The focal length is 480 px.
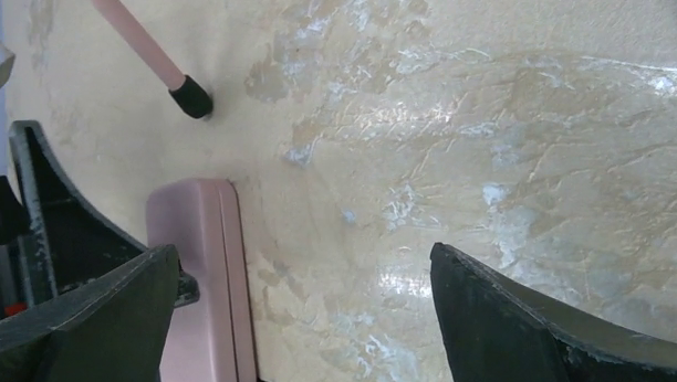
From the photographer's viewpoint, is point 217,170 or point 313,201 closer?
point 313,201

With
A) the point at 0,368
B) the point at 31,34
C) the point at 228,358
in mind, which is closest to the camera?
the point at 0,368

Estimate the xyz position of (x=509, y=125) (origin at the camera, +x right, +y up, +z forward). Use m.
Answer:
(0.068, 0.026, 0.197)

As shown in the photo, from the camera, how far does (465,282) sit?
0.12 metres

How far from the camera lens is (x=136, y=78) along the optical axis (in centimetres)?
38.3

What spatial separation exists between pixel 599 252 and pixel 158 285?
0.15m

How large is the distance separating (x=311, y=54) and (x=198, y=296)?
14.8 cm

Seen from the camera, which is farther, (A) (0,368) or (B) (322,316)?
(B) (322,316)

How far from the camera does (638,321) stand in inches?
6.75

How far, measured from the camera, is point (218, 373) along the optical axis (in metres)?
0.27

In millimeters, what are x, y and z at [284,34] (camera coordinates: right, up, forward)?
(-31, 89, 273)

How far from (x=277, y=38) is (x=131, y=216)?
216 mm

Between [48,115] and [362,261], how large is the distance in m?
0.44

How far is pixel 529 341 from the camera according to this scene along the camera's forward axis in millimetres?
87

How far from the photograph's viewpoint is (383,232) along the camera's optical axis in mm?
236

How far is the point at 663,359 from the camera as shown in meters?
0.07

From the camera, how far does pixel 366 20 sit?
0.781 ft

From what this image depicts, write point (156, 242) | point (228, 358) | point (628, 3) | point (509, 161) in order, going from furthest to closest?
point (156, 242)
point (228, 358)
point (509, 161)
point (628, 3)

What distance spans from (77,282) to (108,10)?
150 millimetres

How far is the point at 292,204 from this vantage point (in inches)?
10.83

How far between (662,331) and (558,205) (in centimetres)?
5.3

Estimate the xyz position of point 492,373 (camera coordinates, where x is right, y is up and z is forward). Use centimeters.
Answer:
(3.2, -3.9, 10.3)

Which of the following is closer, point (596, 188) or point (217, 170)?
point (596, 188)
